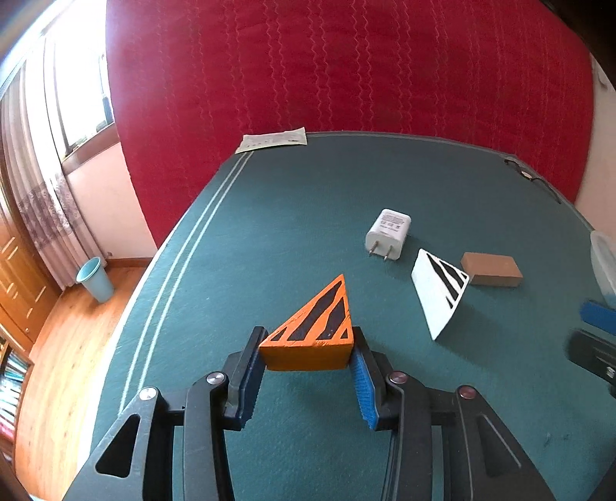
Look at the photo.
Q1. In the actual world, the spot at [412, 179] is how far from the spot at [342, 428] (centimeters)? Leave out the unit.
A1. 31.1

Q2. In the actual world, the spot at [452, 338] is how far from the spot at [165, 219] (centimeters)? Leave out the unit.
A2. 82.7

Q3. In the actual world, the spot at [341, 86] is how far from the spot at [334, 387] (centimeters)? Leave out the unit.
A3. 57.5

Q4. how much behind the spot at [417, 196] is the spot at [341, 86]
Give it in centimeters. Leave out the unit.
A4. 15.7

